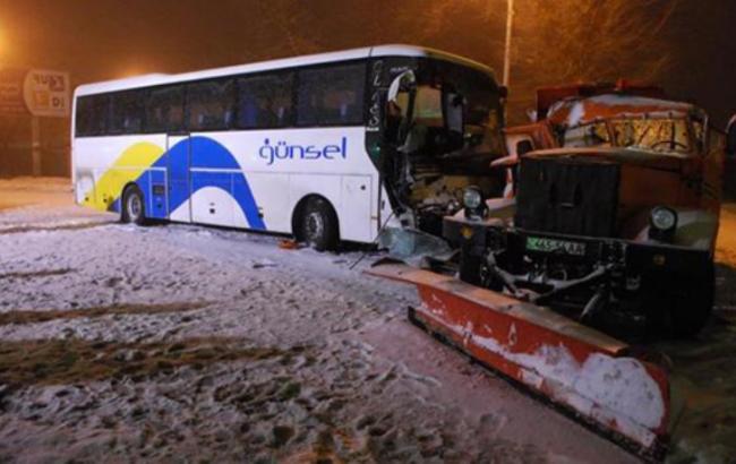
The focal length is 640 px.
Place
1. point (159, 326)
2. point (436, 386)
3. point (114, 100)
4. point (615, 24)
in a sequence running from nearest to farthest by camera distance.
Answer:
point (436, 386) → point (159, 326) → point (114, 100) → point (615, 24)

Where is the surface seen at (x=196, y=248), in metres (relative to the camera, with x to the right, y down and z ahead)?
(-3.15, 0.30, 11.70)

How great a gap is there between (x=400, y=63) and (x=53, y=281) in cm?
599

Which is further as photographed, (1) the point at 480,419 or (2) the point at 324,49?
(2) the point at 324,49

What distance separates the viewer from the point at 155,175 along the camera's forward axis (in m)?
14.4

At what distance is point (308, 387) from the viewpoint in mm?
4941

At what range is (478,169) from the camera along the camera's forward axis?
10719 millimetres

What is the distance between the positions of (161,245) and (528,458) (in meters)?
9.44

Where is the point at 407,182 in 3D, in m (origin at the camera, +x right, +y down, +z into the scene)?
(0.62, -0.78, 10.06)

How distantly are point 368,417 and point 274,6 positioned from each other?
25221 mm

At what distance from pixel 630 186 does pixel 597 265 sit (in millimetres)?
999

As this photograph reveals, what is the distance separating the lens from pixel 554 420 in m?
4.49

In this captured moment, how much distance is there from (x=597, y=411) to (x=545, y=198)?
2.74 metres

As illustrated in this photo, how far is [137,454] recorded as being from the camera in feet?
12.4

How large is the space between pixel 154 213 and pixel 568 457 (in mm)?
12387

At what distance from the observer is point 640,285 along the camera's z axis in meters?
5.98

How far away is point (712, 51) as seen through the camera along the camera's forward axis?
32.7 metres

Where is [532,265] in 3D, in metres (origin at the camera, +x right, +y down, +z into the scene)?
(1.73, 0.35, 6.71)

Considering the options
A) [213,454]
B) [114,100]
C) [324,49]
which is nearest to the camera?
[213,454]

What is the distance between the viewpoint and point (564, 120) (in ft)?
30.0

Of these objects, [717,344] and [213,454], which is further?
[717,344]

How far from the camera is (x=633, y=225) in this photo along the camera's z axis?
6.20 m

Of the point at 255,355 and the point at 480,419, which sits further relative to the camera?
the point at 255,355
